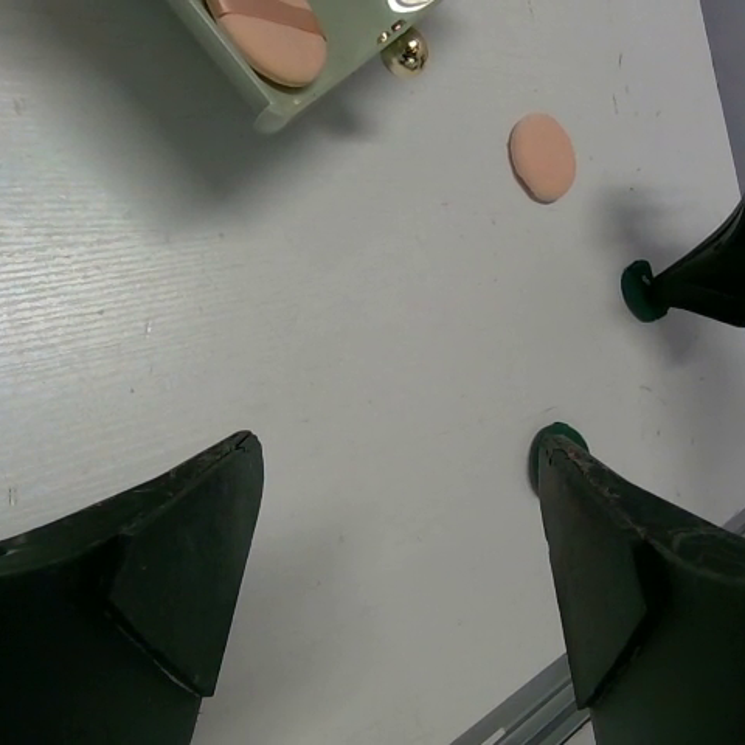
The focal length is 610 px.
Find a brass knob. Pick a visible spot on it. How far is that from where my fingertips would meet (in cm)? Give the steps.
Where the fingertips would meet: at (397, 447), depth ≈ 14.9 cm
Brass knob: at (405, 55), depth ≈ 28.3 cm
Forward = object depth - fingertip depth = 28.3 - 14.9 = 13.4 cm
Right of the fingertips ≈ -0.1 cm
Down from the fingertips ≈ -16.8 cm
Total distance = √(forward² + right² + down²) = √(13.4² + (-0.1)² + (-16.8)²) = 21.5 cm
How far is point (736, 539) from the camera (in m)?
0.084
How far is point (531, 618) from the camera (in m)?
0.382
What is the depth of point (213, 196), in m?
0.282
